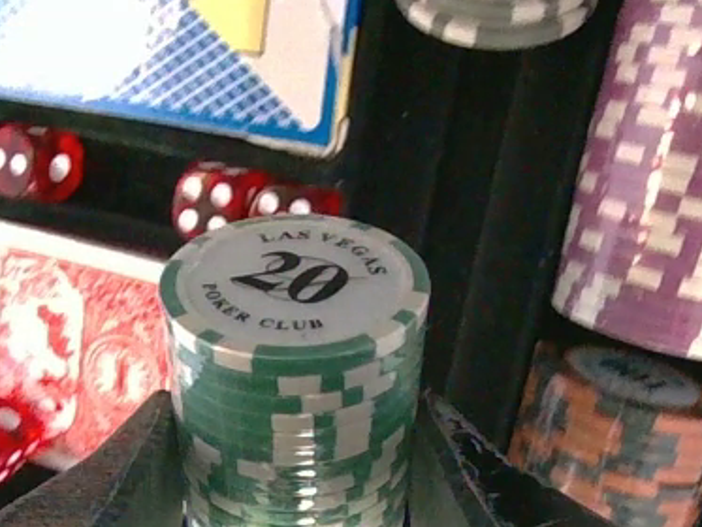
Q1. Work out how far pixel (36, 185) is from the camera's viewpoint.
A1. about 19.9 cm

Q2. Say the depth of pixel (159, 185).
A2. about 20.2 cm

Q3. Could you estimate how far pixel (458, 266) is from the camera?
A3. about 18.6 cm

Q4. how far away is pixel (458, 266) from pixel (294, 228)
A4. about 6.3 cm

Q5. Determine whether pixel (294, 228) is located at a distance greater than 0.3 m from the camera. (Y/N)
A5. N

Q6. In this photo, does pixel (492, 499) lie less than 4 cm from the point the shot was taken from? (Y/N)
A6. N

